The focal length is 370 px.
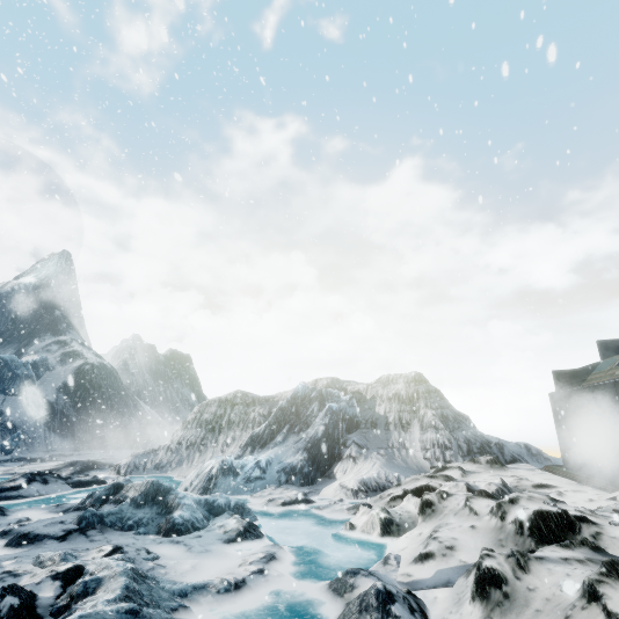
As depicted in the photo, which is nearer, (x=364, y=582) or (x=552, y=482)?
(x=364, y=582)

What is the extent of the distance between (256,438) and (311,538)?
10593mm

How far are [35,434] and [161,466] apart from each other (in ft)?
69.3

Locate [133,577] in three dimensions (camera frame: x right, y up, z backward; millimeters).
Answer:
(-2835, -4335, -5842)

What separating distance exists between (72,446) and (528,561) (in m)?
41.2

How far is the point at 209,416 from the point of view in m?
25.4

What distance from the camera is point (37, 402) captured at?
37434 millimetres

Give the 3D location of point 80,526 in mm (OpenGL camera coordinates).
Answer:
(-5783, -5505, -9103)

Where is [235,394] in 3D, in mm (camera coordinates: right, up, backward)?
(-5399, -6272, -26708)

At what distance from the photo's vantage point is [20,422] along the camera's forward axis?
113 ft

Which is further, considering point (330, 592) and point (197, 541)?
point (197, 541)

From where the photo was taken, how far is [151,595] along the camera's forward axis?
5661 millimetres

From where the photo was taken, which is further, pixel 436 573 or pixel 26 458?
pixel 26 458

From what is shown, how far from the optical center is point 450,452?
17.3 meters

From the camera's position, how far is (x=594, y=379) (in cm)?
1264

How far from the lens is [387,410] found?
68.4 feet

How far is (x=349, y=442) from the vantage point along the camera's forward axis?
18.5m

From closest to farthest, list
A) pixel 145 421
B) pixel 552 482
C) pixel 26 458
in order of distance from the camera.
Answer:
pixel 552 482, pixel 26 458, pixel 145 421

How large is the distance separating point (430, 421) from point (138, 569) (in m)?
15.7

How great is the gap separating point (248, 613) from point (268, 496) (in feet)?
28.3

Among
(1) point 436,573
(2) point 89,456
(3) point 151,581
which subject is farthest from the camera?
(2) point 89,456

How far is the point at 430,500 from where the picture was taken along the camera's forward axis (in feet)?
32.0

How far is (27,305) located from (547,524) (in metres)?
69.2
